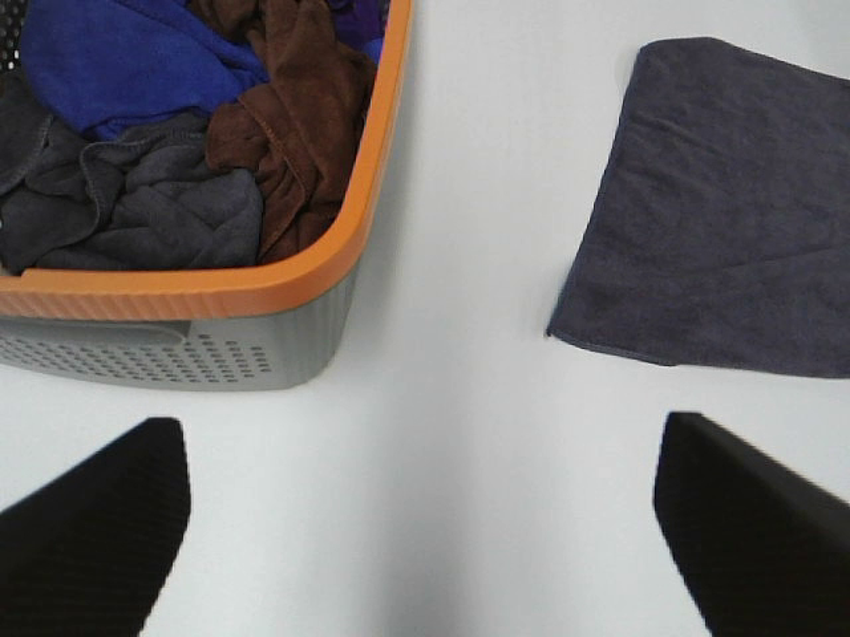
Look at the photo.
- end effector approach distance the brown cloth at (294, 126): 31 centimetres
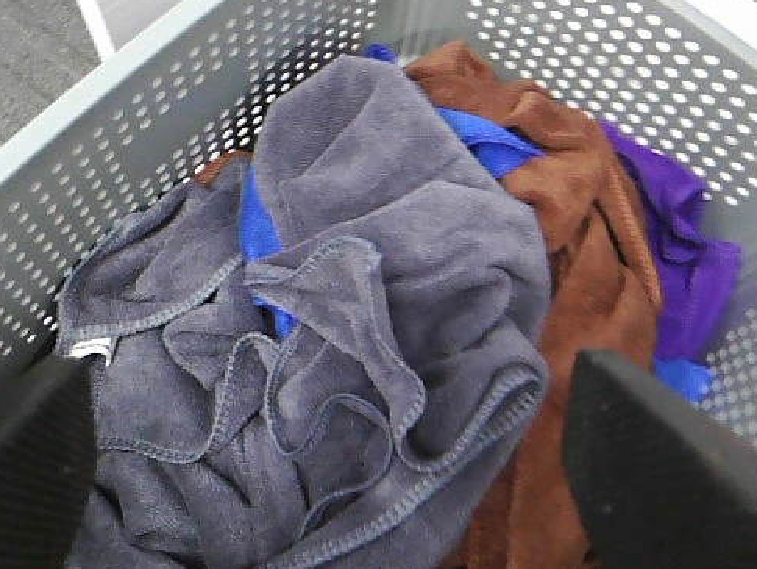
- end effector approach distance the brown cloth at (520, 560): 12 centimetres
